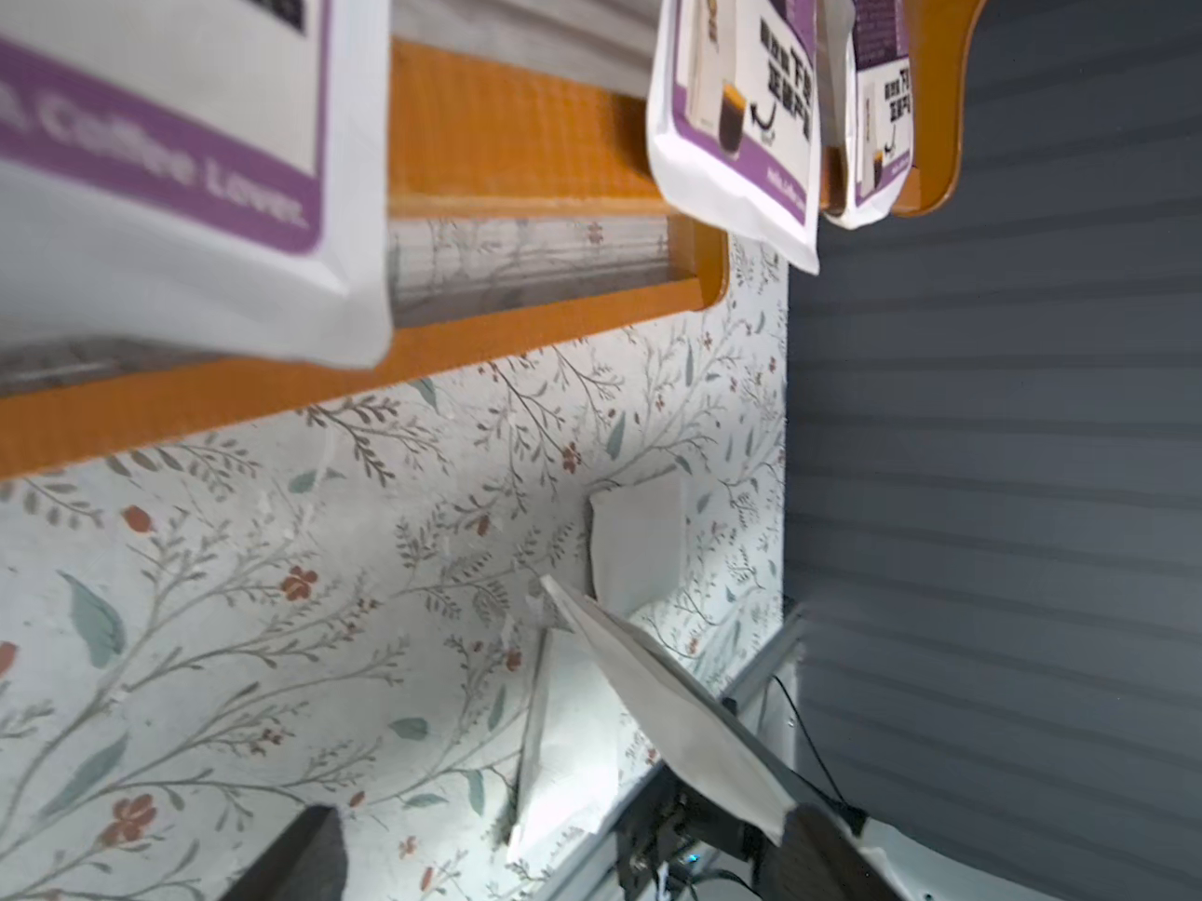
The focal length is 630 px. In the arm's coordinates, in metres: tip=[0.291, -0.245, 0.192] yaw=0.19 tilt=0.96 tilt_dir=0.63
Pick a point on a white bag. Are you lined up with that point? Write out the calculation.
White bag: at (736, 76)
Where the gripper would land, going straight down: (124, 610)
Error right in the image ≈ 0.068 m
Error up in the image ≈ 0.126 m
Image right, in the arm's axes = (cos(yaw), sin(yaw)) = (cos(0.19), sin(0.19)) = (0.982, 0.189)
Image up, in the arm's axes = (-sin(yaw), cos(yaw)) = (-0.189, 0.982)
Move = error right · image right + error up · image up = 0.068 · (0.982, 0.189) + 0.126 · (-0.189, 0.982) = (0.043, 0.137) m
New position = tip + move = (0.291, -0.245) + (0.043, 0.137) = (0.334, -0.108) m
Distance to move = √(0.043² + 0.137²) = 0.144 m
Lined up (within 0.02 m)? 0.144 ≥ 0.02, so no
